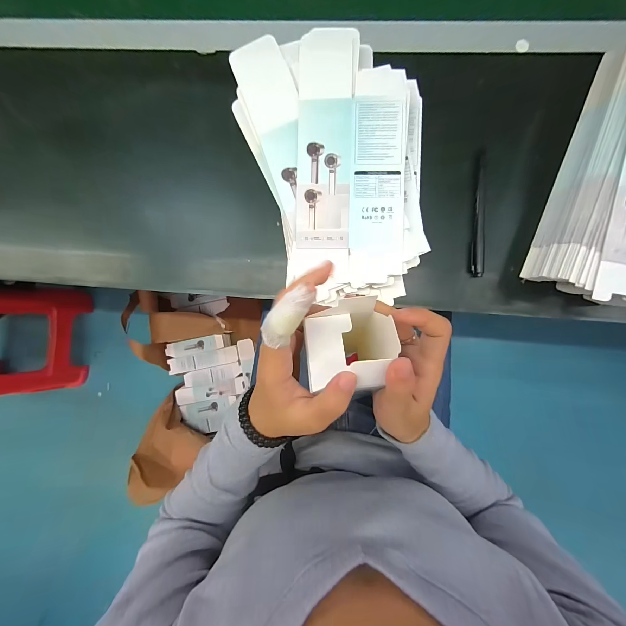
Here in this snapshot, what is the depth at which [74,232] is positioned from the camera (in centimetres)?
37.6

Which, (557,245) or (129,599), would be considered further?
(557,245)

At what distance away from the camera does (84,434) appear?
5.008 feet

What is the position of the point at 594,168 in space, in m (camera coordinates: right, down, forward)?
(0.282, -0.144, 0.278)

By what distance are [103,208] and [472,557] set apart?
0.539m

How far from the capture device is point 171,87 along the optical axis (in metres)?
0.347

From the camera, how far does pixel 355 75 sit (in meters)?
0.301

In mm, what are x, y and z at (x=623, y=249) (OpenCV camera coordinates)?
(285, -58, 255)

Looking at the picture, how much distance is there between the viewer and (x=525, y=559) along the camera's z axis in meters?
0.235

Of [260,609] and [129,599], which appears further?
[129,599]

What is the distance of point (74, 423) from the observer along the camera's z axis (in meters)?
1.473

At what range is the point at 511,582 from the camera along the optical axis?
18.1 centimetres

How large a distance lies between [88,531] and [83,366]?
106.0cm

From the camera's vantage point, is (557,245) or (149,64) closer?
(557,245)

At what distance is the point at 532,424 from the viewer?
168.4 cm

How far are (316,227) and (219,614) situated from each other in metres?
0.314

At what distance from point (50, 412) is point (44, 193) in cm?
148.5

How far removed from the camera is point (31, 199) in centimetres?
40.2

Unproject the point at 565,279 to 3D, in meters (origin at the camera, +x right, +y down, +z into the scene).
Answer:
(0.248, -0.033, 0.273)

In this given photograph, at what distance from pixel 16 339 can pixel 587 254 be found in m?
1.761

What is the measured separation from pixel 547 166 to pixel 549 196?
36 millimetres

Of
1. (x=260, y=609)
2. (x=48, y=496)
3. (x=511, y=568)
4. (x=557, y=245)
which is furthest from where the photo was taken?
(x=48, y=496)

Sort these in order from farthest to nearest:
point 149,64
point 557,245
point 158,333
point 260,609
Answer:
point 158,333
point 149,64
point 557,245
point 260,609
